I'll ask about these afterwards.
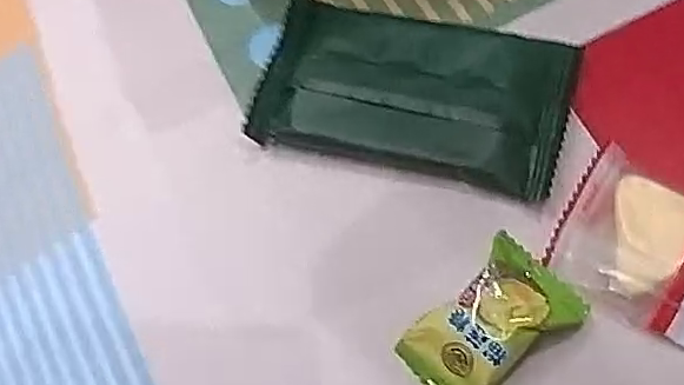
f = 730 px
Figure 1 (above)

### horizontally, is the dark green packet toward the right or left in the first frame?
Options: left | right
right

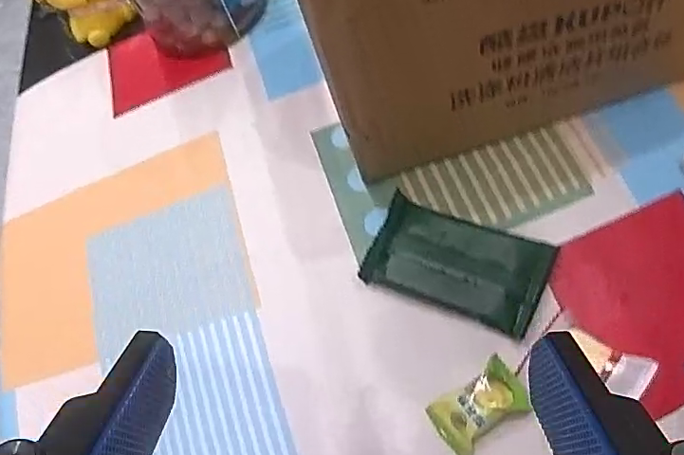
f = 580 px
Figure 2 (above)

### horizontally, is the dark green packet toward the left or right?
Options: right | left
right

